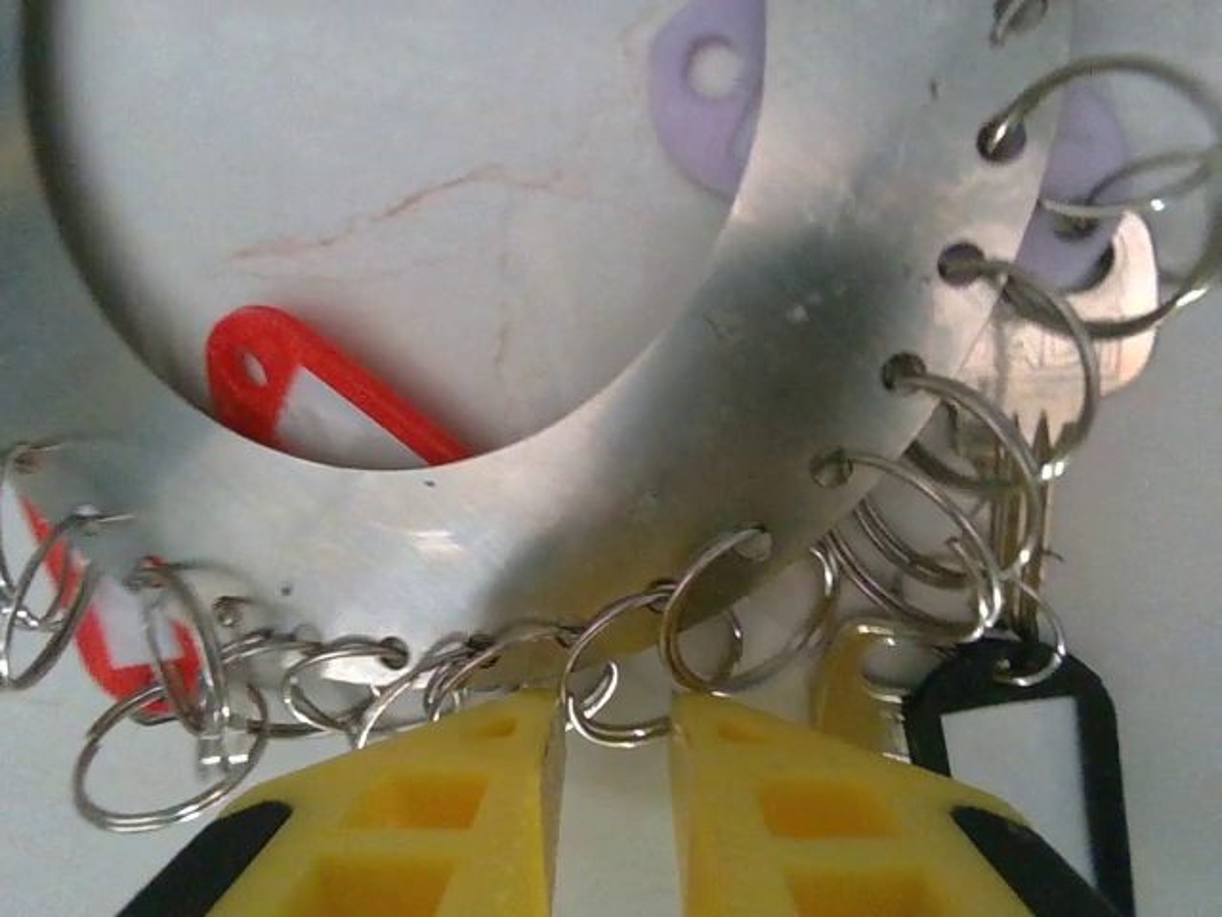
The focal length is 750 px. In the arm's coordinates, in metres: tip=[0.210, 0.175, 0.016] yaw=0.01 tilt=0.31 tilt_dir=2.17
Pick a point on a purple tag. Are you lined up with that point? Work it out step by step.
Purple tag: at (707, 79)
Spot straight below the gripper: (619, 723)
Error right in the picture ≈ 0.009 m
Error up in the picture ≈ 0.076 m
Picture right, in the arm's axes = (cos(yaw), sin(yaw)) = (cos(0.01), sin(0.01)) = (1.000, 0.010)
Picture up, in the arm's axes = (-sin(yaw), cos(yaw)) = (-0.010, 1.000)
Move = error right × picture right + error up × picture up = 0.009 × (1.000, 0.010) + 0.076 × (-0.010, 1.000) = (0.008, 0.076) m
Target = tip + move = (0.210, 0.175) + (0.008, 0.076) = (0.218, 0.251) m
Length of the move = √(0.008² + 0.076²) = 0.076 m
Lined up (within 0.02 m)? 0.076 ≥ 0.02, so no
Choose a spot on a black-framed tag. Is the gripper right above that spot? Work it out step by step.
Black-framed tag: at (1022, 736)
Spot straight below the gripper: (619, 723)
Error right in the picture ≈ 0.048 m
Error up in the picture ≈ 0.004 m
Picture right, in the arm's axes = (cos(yaw), sin(yaw)) = (cos(0.01), sin(0.01)) = (1.000, 0.010)
Picture up, in the arm's axes = (-sin(yaw), cos(yaw)) = (-0.010, 1.000)
Move = error right × picture right + error up × picture up = 0.048 × (1.000, 0.010) + 0.004 × (-0.010, 1.000) = (0.048, 0.004) m
Target = tip + move = (0.210, 0.175) + (0.048, 0.004) = (0.258, 0.179) m
Length of the move = √(0.048² + 0.004²) = 0.048 m
Lined up (within 0.02 m)? 0.048 ≥ 0.02, so no
